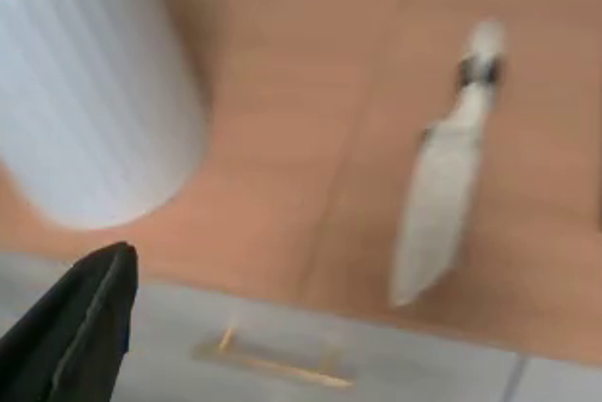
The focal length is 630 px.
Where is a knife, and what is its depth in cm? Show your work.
Pixel: (445, 183)
Endpoints: (418, 156), (478, 173)
Apparent size = √((478 − 418)² + (173 − 156)²) = 62 px
Real size ≈ 4.7 cm
Depth = focal length × real size / apparent size = 630 × 4.7 / 62 = 47.8 cm
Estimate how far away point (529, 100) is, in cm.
50.7
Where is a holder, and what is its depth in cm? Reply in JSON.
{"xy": [35, 72], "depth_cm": 34.3}
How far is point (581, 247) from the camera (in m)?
0.442
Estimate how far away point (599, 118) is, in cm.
49.2
